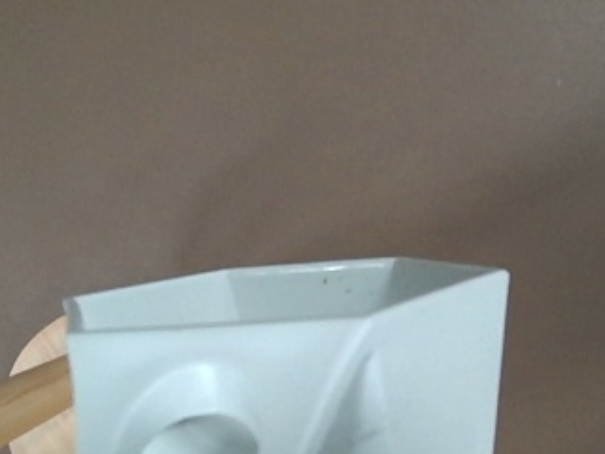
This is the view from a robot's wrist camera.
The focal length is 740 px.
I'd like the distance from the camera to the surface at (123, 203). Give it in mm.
400 millimetres
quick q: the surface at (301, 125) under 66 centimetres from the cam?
Yep
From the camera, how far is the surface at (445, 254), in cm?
38.2 centimetres
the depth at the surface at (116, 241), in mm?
400 millimetres
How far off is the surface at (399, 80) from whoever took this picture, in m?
0.386 metres
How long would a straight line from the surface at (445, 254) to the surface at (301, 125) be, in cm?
10.0 centimetres
